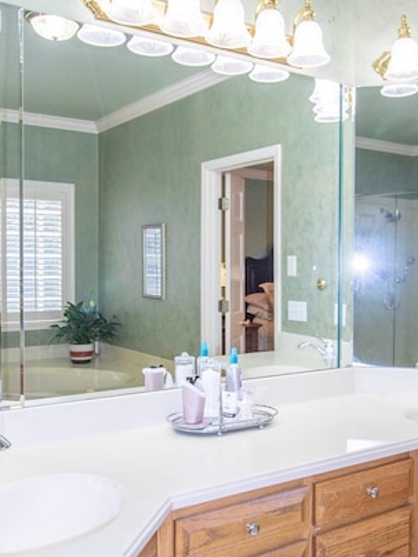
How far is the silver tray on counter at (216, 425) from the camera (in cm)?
189.8
